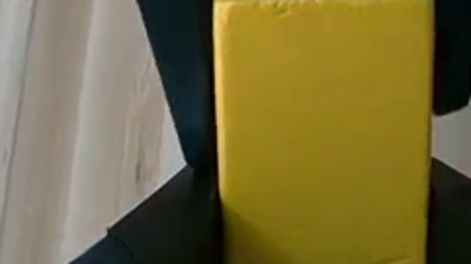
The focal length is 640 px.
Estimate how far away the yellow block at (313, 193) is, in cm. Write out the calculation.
Physical size ≈ 2.9 cm
Endpoints: (221, 193), (427, 193)
Apparent size = 427 − 221 = 206 px
Depth = focal length × physical size / apparent size = 640 × 2.9 / 206 = 9.0 cm
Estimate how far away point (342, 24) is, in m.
0.08
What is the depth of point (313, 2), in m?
0.08
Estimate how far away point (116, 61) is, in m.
0.32
